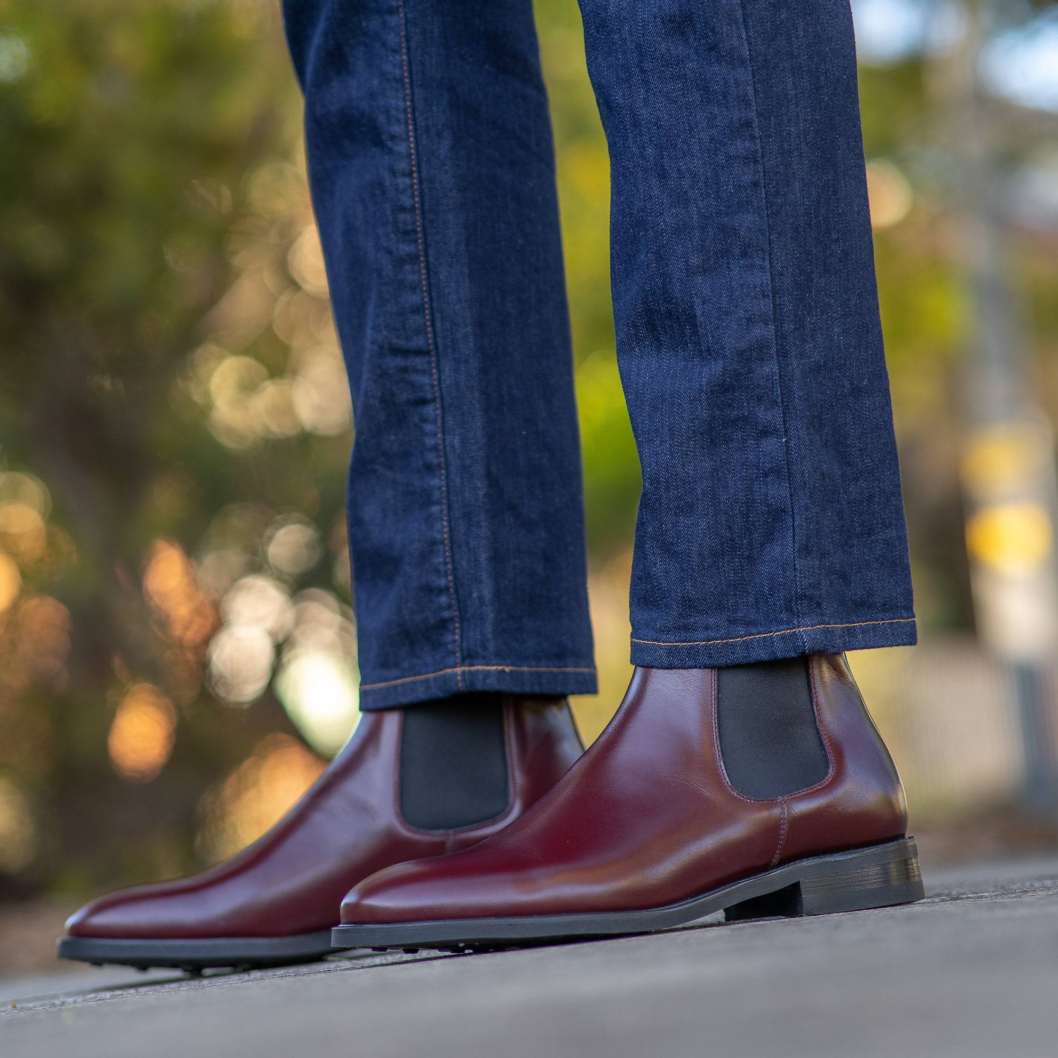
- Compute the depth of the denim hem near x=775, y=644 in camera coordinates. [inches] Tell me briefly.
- The distance between the lens and the denim hem near x=775, y=644 is 39.7 inches.
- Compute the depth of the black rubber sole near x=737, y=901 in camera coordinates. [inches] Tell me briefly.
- The distance between the lens and the black rubber sole near x=737, y=901 is 39.9 inches.
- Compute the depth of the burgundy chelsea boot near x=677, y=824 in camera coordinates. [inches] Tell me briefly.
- The distance between the lens and the burgundy chelsea boot near x=677, y=824 is 39.2 inches.
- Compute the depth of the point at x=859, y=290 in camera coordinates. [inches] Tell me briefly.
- The distance between the lens and the point at x=859, y=290 is 41.6 inches.
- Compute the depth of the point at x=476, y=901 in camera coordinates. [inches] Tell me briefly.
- The distance between the lens and the point at x=476, y=901 is 38.6 inches.
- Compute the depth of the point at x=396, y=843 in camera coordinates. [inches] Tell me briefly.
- The distance between the lens and the point at x=396, y=843 is 44.9 inches.
